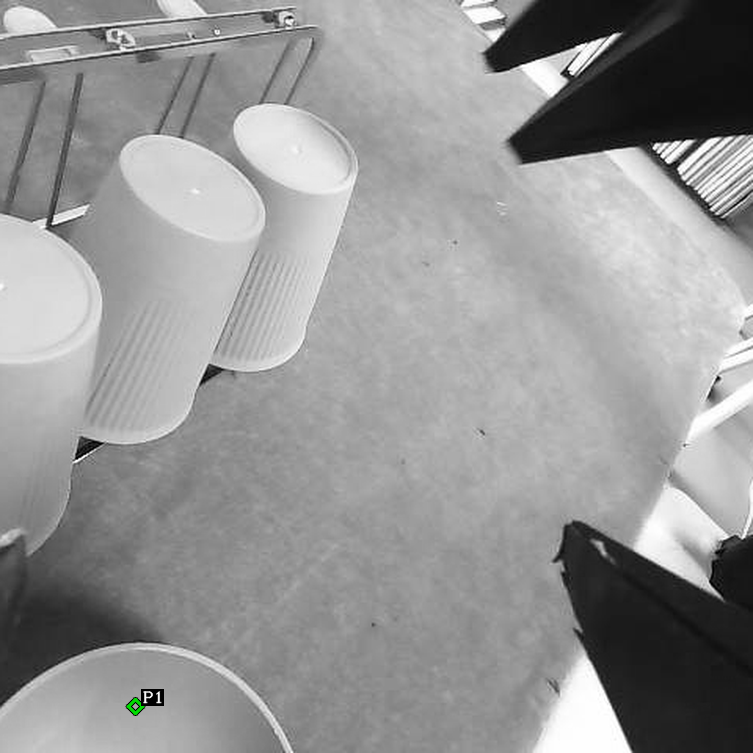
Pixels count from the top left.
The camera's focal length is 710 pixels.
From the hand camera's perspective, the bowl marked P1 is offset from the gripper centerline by 14.5 centimetres down.
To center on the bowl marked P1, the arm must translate left.
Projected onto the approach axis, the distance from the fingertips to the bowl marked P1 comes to 10.9 centimetres.
